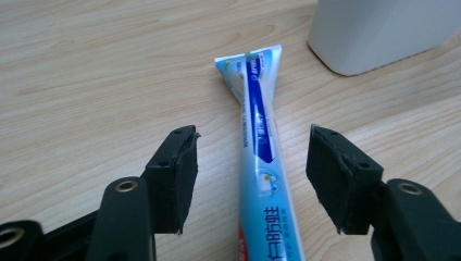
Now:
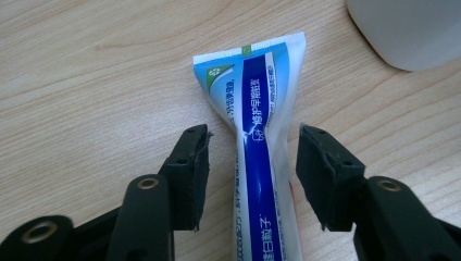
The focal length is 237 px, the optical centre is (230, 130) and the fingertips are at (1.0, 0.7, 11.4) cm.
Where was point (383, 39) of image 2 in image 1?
[329, 52]
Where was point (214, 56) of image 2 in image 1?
[228, 57]
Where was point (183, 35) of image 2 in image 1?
[206, 52]
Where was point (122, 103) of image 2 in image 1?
[164, 86]
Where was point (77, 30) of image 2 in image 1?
[137, 47]
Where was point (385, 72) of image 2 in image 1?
[332, 76]
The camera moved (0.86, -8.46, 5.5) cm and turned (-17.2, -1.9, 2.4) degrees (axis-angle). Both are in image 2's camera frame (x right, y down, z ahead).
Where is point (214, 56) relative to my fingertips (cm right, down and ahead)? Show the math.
In image 1: (228, 57)
Lens distortion: small
Corrected for the turn = (228, 57) rotated by (17.2, 1.9, -2.4) degrees = (231, -32)
Shift in y = -32 - 56 = -88 px
Pixels from centre = -32 - 130 = -162 px
Depth = (focal length × move down - pixels from centre × move ahead) / shift = (237 × (-8.46) - (-162) × 5.5) / (-88) = (-2005.02 - (-891)) / (-88) = -1114.02 / (-88) = 12.7 cm
Right of the camera = (x - centre x) × depth / focal length = (214 - 230) × 12.7 / 237 = -0.9 cm
Down from the camera = (y - centre y) × depth / focal length = (56 - 130) × 12.7 / 237 = -4.0 cm
From the fingertips = (right, down, depth) - fingertips = (-0.9, -4.0, 12.7) - (1.0, 0.7, 11.4) = (-1.9, -4.7, 1.3) cm
Would closing now pinch that exact spot? no
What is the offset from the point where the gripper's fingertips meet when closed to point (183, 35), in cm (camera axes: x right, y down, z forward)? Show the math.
In image 1: (206, 52)
Lens distortion: small
Corrected for the turn = (206, 52) rotated by (17.2, 1.9, -2.4) degrees = (205, -37)
Shift in y = -37 - 35 = -72 px
Pixels from centre = -37 - 130 = -167 px
Depth = (focal length × move down - pixels from centre × move ahead) / shift = (237 × (-8.46) - (-167) × 5.5) / (-72) = (-2005.02 - (-918.5)) / (-72) = -1086.52 / (-72) = 15.1 cm
Right of the camera = (x - centre x) × depth / focal length = (183 - 230) × 15.1 / 237 = -3.0 cm
Down from the camera = (y - centre y) × depth / focal length = (35 - 130) × 15.1 / 237 = -6.1 cm
From the fingertips = (right, down, depth) - fingertips = (-3.0, -6.1, 15.1) - (1.0, 0.7, 11.4) = (-4.0, -6.8, 3.7) cm
Would closing now pinch that exact spot? no
